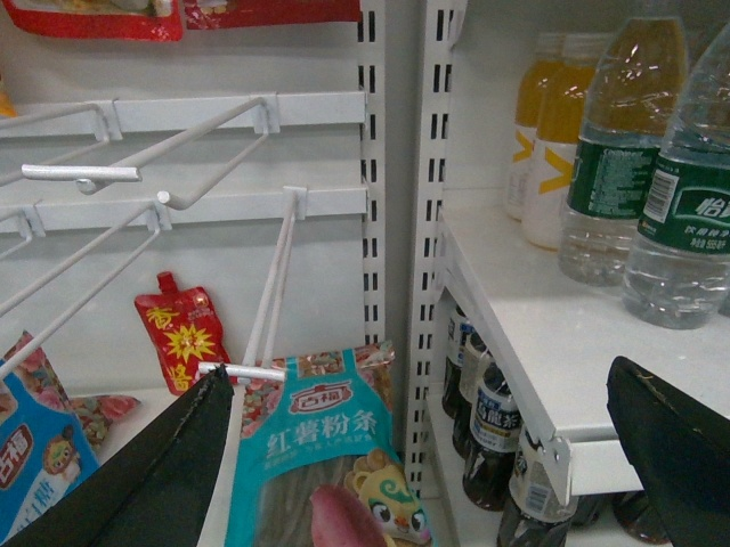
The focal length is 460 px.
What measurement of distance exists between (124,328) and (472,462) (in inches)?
17.63

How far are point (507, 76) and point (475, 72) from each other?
35 mm

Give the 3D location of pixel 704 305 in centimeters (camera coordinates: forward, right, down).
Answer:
(32.4, 22.8, 1.5)

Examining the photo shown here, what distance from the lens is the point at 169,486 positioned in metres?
0.073

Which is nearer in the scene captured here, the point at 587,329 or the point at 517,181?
the point at 587,329

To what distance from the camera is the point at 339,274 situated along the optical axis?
1.907ft

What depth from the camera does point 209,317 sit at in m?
0.565

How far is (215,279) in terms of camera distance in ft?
1.804

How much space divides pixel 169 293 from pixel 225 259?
0.263 feet

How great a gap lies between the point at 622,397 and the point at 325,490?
0.385 meters

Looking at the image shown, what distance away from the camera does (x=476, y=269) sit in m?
0.415

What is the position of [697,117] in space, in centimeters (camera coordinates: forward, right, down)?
(27.4, 18.9, -10.0)

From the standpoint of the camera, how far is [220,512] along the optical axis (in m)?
0.456

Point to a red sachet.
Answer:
(184, 335)

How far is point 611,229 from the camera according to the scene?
356 millimetres

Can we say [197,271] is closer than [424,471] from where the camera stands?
Yes

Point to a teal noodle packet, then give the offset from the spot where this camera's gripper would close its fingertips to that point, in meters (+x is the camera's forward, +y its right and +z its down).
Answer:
(325,446), offset (0.375, -0.065, 0.145)

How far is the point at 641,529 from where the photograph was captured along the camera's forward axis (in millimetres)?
485
